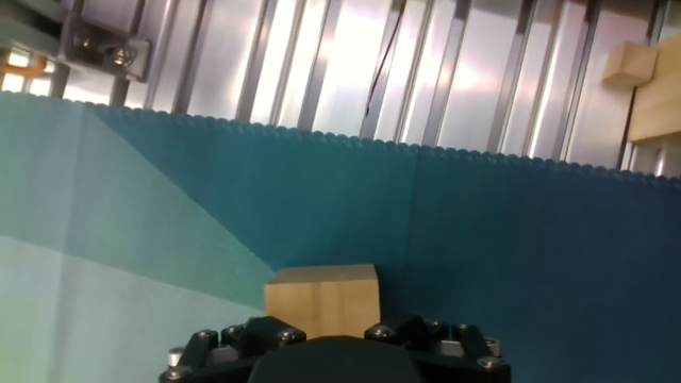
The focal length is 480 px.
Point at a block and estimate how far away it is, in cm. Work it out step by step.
Position in the image: (320, 297)
Edges: (266, 304), (379, 299)
Apparent size = sqrt((379 - 266)**2 + (304 - 299)**2) = 113 px
Actual size ~ 5.7 cm
Depth = focal length * actual size / apparent size = 480 * 5.7 / 113 = 24.2 cm
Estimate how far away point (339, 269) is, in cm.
28.4
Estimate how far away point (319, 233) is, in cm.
30.2
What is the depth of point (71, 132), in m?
0.306
